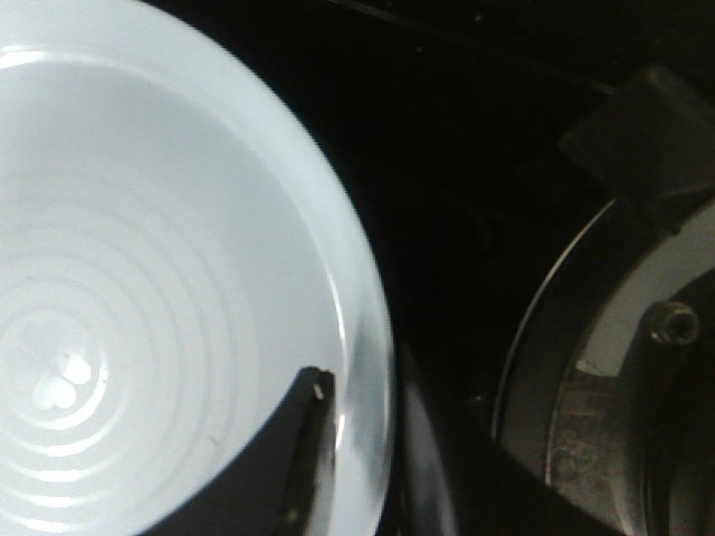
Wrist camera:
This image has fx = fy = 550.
Operator: How far does the plate near 169,257 lie from the point of view of this shot?
Robot: Around 13.8 cm.
Operator: How far is the plate near 169,257 to the spot at 590,359?
Robot: Around 10.3 cm.
Operator: From the spot at 269,409, how far is the spot at 97,143?
Robot: Around 7.7 cm.
Operator: depth from camera for the spot at 446,273
Robot: Around 13.8 cm.
Operator: The spot at 454,69 — depth?
Robot: Around 13.8 cm.
Operator: please estimate depth for the spot at 97,143
Robot: Around 13.7 cm.
Operator: What distance separates the spot at 390,441 from the spot at 598,232?
Robot: Around 6.5 cm.
